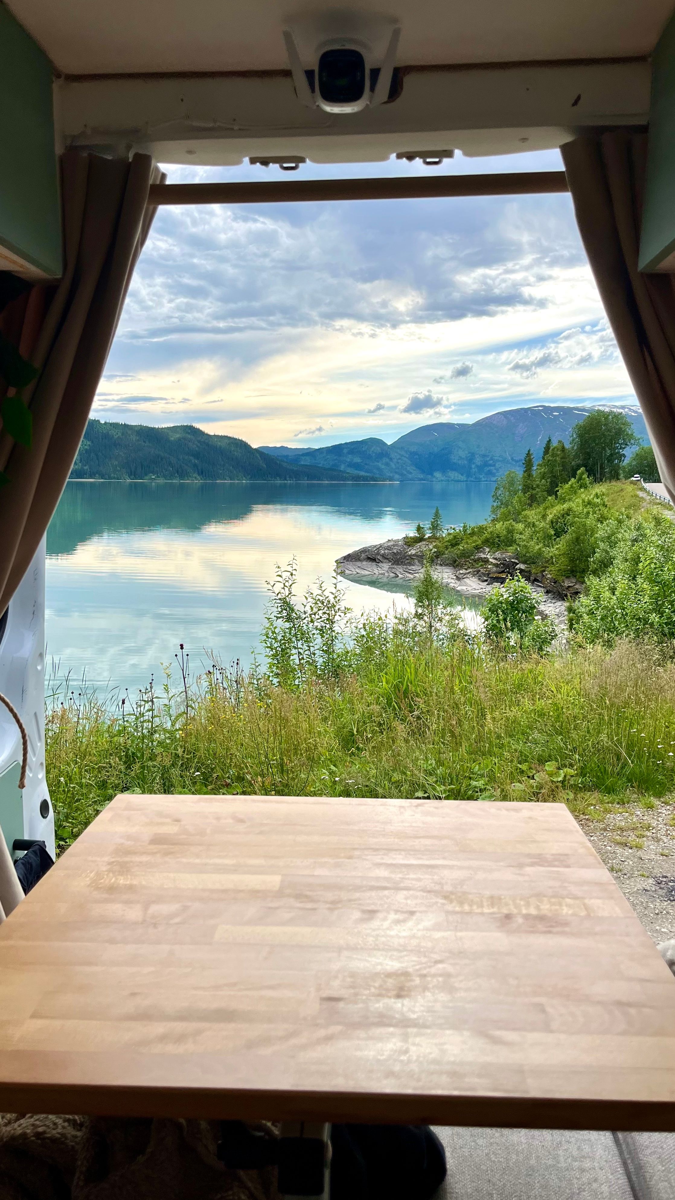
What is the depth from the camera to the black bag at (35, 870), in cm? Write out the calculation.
Edge pixels: (43, 841), (24, 894)
True size across the line of sight: about 13.7 cm
Size in pixels = sqrt((43 - 24)^2 + (894 - 841)^2) = 56 px
Focal length: about 780 px
Distance = focal length * true size / size in pixels = 780 * 13.7 / 56 = 190.8 cm
